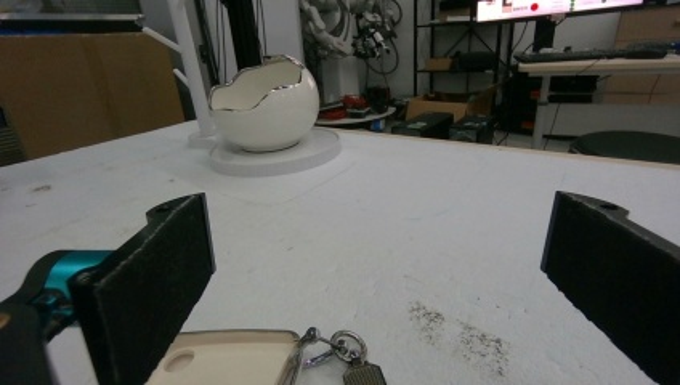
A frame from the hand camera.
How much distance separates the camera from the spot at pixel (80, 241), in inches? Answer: 11.0 inches
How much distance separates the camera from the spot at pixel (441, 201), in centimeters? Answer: 29.5 centimeters
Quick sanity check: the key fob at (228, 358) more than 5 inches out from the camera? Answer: yes
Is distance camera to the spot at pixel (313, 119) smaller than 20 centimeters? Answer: no
